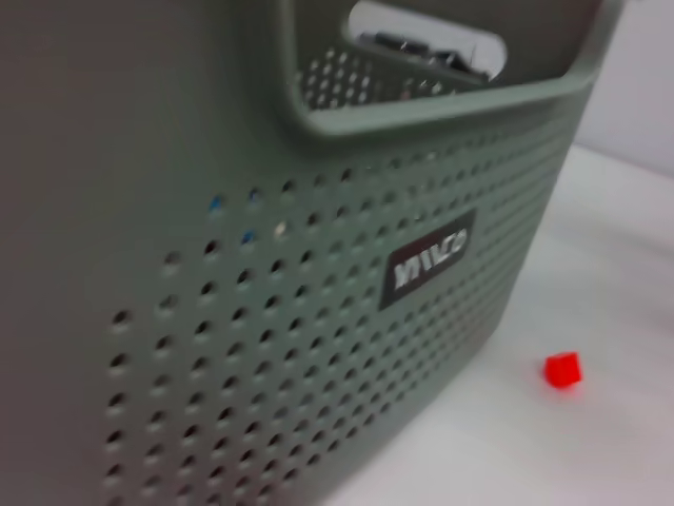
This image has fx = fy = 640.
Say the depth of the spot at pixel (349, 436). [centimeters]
22.5 cm

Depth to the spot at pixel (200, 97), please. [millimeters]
112 mm

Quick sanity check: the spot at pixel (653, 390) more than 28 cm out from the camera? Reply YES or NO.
YES

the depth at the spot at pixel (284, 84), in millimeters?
117 mm

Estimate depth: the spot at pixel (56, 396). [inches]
4.7 in

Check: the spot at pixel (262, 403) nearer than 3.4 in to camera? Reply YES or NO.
NO

